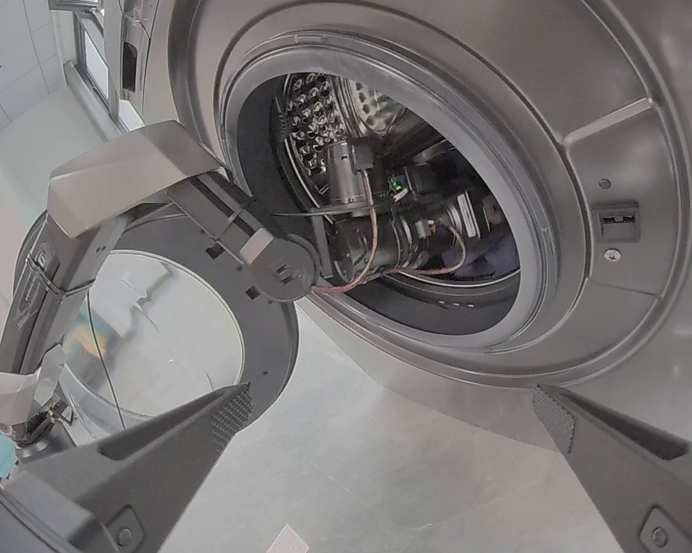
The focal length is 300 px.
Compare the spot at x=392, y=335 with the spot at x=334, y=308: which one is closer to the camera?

The spot at x=392, y=335

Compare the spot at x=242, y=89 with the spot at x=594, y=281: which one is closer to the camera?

The spot at x=594, y=281

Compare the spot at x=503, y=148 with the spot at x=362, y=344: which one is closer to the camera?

The spot at x=503, y=148

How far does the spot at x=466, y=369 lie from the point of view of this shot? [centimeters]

32.8 cm

